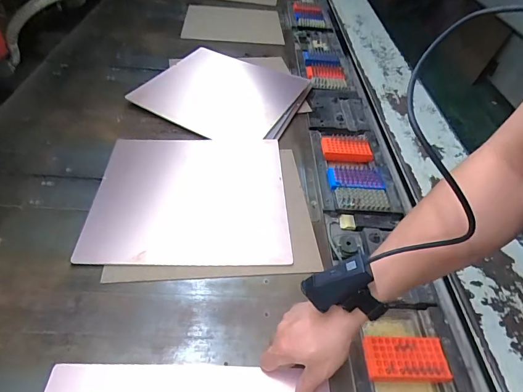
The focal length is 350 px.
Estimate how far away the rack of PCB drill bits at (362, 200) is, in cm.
71.2
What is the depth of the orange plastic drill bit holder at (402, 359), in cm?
49.4
